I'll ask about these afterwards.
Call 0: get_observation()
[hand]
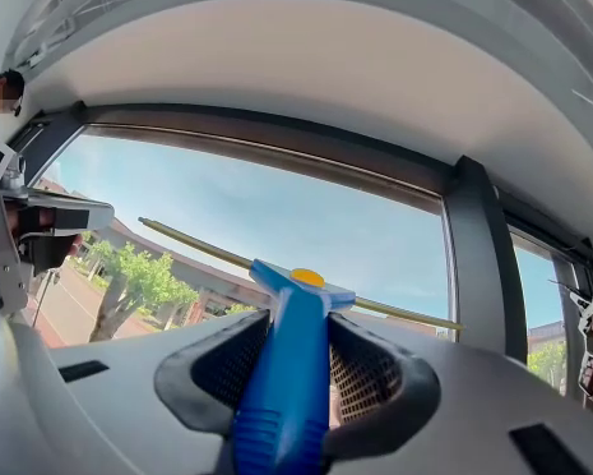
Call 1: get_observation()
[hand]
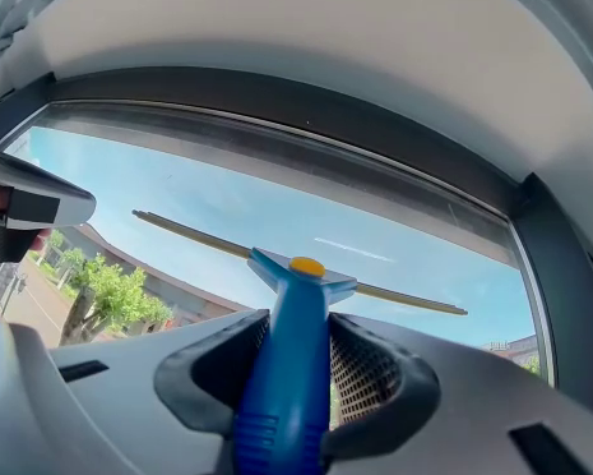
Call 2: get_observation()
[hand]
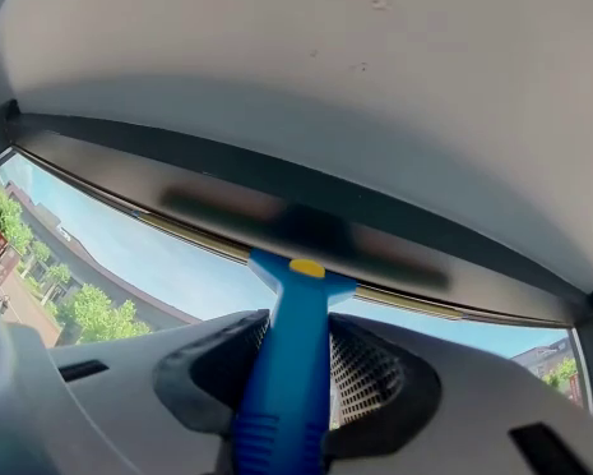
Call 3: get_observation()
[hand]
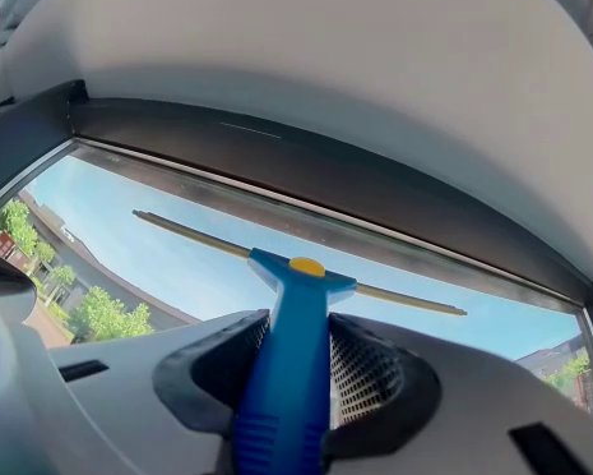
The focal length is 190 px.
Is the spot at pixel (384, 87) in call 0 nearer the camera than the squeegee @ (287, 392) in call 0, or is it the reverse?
the squeegee @ (287, 392) in call 0
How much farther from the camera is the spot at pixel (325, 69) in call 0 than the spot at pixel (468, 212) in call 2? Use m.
0.175 m
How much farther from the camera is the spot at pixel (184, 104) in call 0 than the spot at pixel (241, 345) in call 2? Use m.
0.411 m
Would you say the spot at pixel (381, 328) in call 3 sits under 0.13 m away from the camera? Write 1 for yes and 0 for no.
1
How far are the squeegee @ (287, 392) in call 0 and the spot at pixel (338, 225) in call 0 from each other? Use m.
0.510 m
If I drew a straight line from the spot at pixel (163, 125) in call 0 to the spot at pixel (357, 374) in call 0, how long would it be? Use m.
0.811 m
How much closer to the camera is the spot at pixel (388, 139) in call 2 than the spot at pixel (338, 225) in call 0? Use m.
0.430 m
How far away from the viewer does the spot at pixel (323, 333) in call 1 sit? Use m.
0.091 m
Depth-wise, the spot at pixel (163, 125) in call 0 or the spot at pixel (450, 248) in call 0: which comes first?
the spot at pixel (450, 248) in call 0
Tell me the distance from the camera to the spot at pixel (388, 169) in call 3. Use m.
0.223 m
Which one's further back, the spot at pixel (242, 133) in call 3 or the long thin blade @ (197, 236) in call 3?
the spot at pixel (242, 133) in call 3
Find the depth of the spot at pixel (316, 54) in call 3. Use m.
0.148 m
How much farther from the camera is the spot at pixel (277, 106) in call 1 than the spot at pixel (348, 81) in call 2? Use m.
0.206 m
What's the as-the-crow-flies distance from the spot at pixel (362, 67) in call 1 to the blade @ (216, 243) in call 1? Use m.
0.344 m
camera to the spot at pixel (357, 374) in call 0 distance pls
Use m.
0.073 m
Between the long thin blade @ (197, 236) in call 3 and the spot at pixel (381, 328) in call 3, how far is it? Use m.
0.142 m
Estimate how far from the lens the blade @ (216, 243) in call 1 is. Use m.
0.157 m
